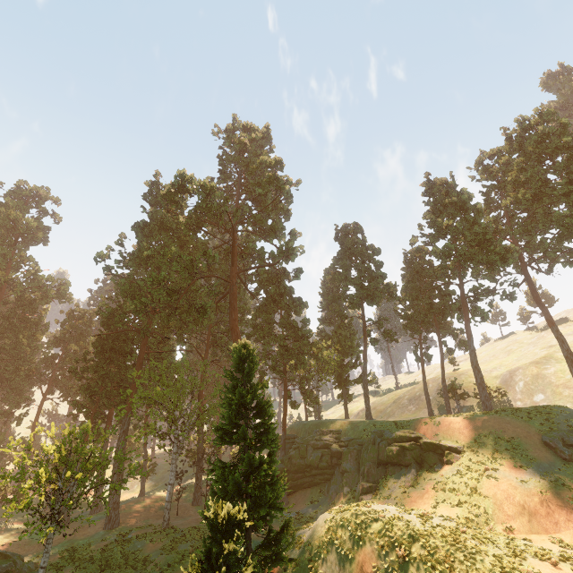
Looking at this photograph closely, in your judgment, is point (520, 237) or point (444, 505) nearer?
point (444, 505)

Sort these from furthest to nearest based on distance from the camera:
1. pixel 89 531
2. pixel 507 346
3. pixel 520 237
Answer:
pixel 507 346, pixel 520 237, pixel 89 531

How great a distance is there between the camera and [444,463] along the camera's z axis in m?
24.3

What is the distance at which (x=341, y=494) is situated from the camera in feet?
98.6

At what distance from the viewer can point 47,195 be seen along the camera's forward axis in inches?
2383

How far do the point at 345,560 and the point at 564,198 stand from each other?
3928 centimetres

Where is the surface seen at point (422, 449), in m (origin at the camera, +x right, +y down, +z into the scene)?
(12.18, 14.68, 25.73)

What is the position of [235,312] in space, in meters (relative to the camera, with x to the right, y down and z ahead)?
(-5.78, 2.97, 32.19)

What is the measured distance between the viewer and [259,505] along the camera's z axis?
1488 centimetres

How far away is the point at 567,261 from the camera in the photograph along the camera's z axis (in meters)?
35.0

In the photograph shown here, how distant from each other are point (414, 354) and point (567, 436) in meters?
25.2

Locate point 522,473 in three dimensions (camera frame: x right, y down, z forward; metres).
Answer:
(17.00, 13.45, 20.64)

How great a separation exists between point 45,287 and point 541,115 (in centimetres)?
8219

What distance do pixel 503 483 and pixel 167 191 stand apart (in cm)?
3959

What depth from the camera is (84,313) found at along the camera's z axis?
174 ft

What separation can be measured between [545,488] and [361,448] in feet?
54.4

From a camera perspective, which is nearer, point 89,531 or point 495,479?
point 495,479

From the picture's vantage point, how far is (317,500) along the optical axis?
31.5 meters

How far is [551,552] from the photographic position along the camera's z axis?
14.1 m

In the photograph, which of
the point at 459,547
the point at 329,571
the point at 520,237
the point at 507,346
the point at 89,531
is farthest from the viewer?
the point at 507,346

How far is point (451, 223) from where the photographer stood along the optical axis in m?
32.8

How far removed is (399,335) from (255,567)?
7481cm

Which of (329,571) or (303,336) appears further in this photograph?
(303,336)
